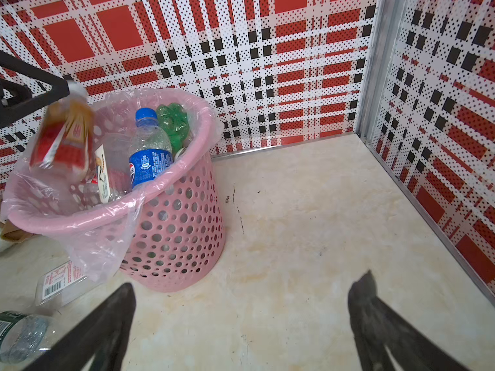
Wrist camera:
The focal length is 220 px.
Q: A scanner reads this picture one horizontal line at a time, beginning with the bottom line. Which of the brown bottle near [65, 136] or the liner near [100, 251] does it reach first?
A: the liner
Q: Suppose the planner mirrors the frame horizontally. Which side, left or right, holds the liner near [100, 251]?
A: right
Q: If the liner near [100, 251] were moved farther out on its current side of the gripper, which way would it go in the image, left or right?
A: left
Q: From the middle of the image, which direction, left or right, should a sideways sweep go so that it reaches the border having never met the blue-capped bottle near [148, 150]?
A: right
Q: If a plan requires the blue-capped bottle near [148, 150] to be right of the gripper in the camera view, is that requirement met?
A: no
